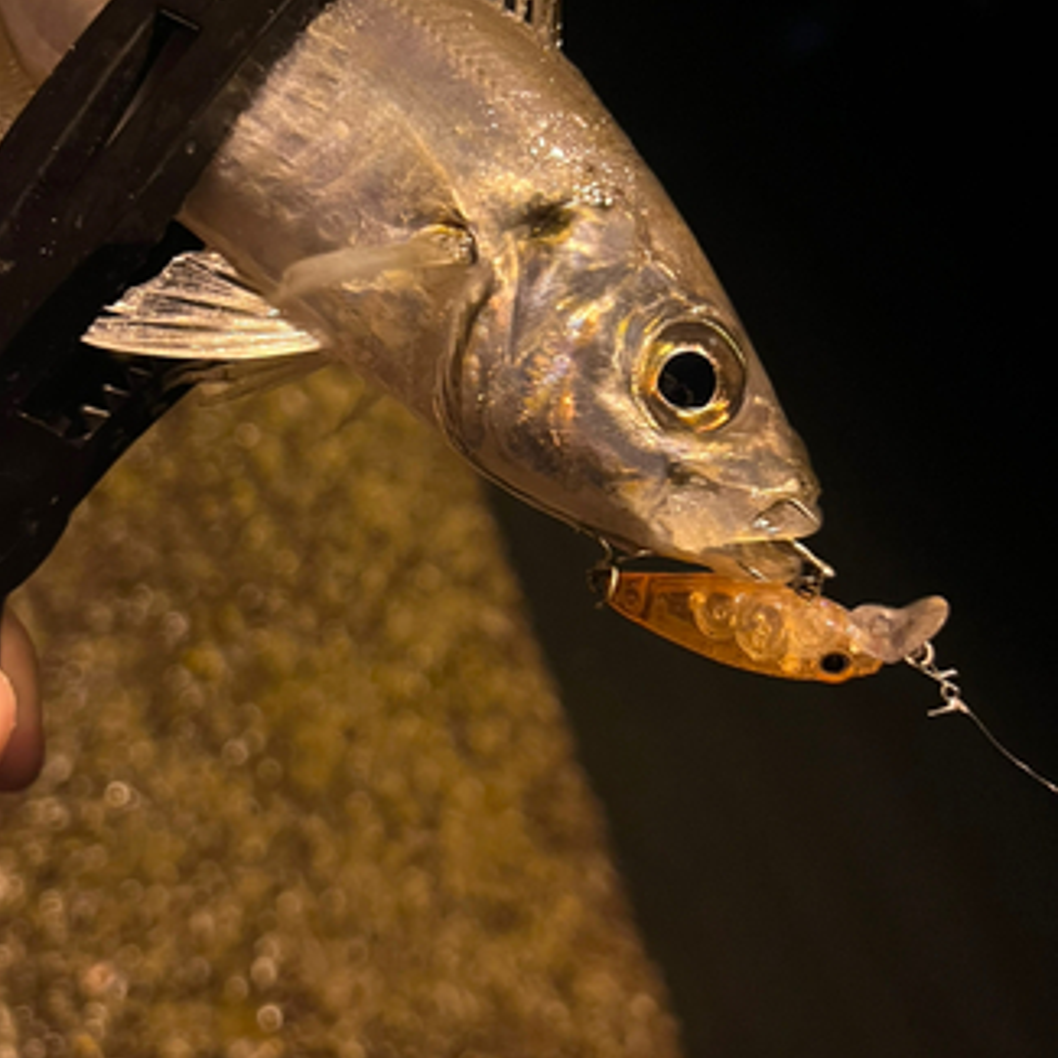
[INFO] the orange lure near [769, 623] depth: 16.4 centimetres
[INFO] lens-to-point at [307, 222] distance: 16.5 centimetres
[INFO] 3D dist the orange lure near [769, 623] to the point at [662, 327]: 3.9 centimetres
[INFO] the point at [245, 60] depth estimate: 15.9 centimetres
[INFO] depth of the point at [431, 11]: 16.7 centimetres
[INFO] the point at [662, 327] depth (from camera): 16.0 centimetres
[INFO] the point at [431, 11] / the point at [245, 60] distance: 2.5 centimetres
